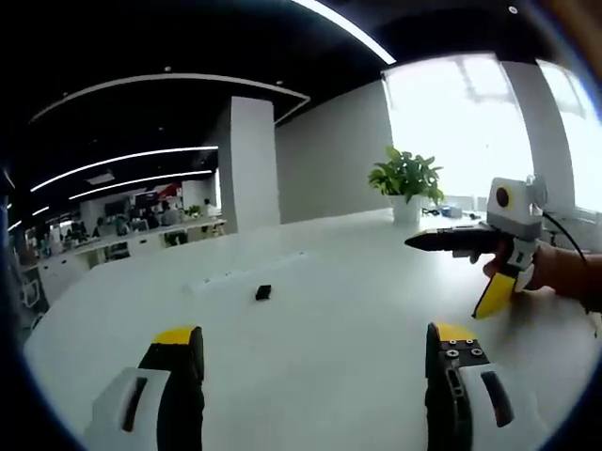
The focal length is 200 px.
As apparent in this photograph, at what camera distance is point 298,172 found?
331.2 cm

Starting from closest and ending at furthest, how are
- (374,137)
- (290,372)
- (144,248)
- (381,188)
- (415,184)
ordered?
(290,372)
(415,184)
(381,188)
(144,248)
(374,137)

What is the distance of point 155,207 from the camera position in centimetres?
308.5

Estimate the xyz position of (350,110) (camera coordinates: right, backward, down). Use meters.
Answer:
(0.566, -2.363, -1.785)

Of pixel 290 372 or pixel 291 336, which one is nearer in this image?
pixel 290 372

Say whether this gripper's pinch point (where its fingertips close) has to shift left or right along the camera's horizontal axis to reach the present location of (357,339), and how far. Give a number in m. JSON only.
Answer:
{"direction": "right", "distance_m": 0.048}

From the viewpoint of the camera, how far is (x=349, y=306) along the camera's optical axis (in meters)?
0.228

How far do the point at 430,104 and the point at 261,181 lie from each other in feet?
7.832

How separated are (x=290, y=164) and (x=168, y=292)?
3439mm

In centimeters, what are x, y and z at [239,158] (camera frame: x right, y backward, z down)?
(-89.3, -226.9, -99.4)

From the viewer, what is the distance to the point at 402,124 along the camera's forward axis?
78.77 inches

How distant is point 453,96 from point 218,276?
105.08 inches

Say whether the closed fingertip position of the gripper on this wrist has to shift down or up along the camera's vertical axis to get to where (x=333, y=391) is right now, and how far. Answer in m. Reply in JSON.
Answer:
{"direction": "down", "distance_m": 0.060}

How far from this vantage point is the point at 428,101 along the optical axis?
1637 mm

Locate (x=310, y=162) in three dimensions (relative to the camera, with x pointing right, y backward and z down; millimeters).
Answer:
(11, -3072, -1212)

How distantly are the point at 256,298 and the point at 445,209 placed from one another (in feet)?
3.985

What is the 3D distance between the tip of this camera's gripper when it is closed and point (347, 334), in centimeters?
8.0

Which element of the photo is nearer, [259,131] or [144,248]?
[144,248]

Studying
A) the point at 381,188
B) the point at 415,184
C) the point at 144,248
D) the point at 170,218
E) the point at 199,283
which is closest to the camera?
the point at 199,283

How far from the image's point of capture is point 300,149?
10.429 feet

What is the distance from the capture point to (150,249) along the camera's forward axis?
5.005ft

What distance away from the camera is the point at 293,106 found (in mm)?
2860

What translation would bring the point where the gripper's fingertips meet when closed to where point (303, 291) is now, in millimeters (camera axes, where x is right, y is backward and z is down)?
(-7, -156, 28)

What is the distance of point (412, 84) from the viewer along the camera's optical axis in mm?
1697

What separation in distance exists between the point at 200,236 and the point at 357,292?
3665mm

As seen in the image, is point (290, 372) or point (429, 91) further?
point (429, 91)

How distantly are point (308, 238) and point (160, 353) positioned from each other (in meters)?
0.602
